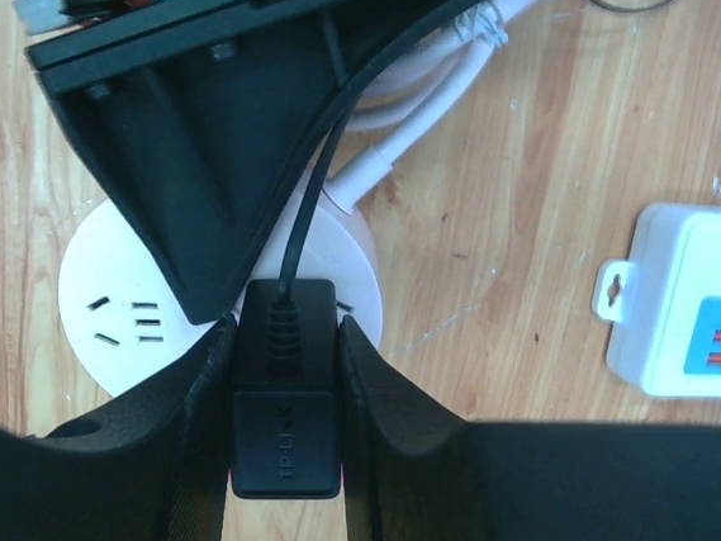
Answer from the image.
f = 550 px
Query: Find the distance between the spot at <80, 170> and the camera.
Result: It's about 7.6 inches away.
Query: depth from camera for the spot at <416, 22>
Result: Estimated at 4.2 inches.
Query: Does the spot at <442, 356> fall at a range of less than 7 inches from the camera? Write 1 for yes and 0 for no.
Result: 0
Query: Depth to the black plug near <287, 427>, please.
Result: Its depth is about 4.6 inches.
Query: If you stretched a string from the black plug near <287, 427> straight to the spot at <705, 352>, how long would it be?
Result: Around 7.7 inches.
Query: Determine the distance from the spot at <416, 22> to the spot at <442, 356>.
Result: Looks like 6.5 inches.
